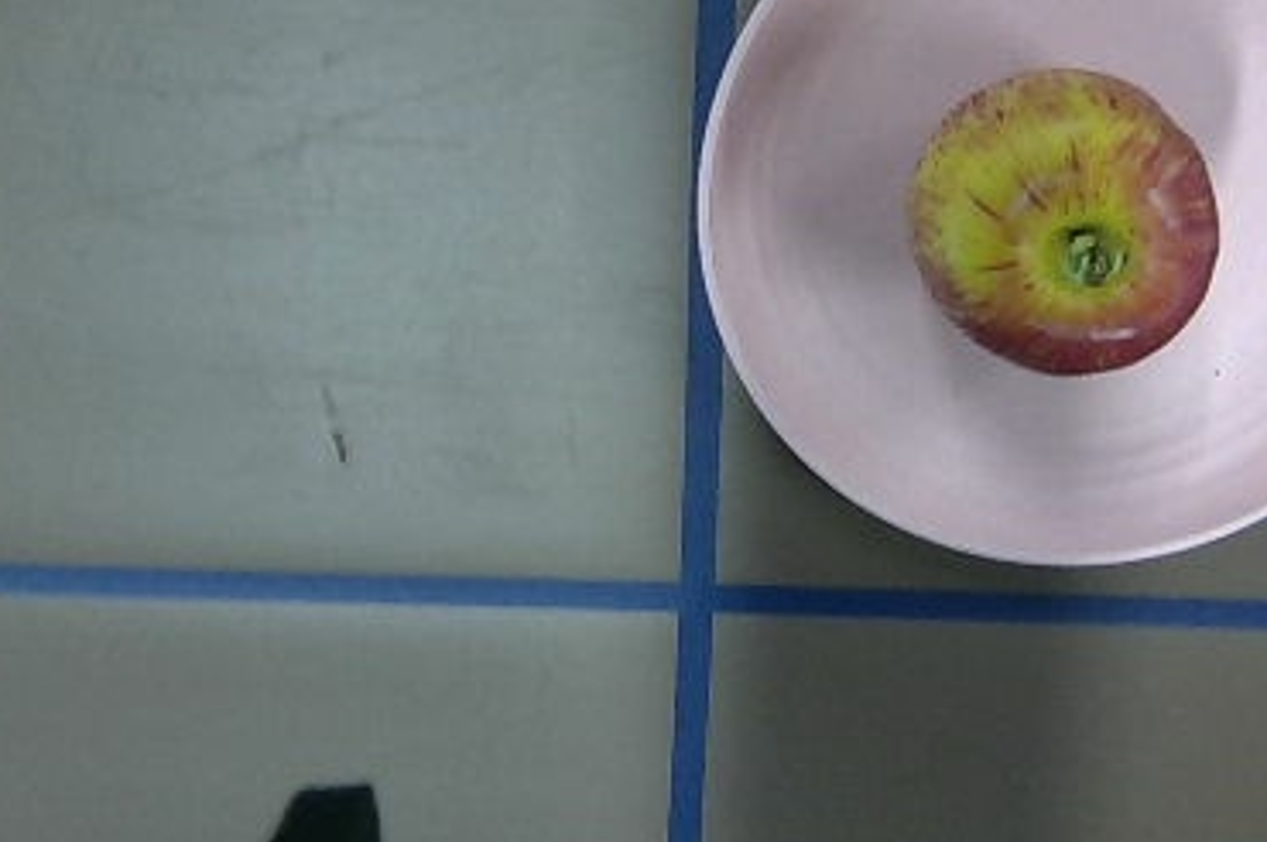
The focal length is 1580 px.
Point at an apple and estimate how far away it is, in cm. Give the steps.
Position in the image: (1059, 207)
Edge pixels: (912, 222), (1217, 222)
Span in pixels = 1217 - 912 = 305 px
Physical span ≈ 6.9 cm
Depth = focal length * physical span / span in pixels = 1580 * 6.9 / 305 = 35.7 cm
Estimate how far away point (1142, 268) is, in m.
0.36
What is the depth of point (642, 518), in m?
0.46
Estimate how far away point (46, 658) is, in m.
0.47
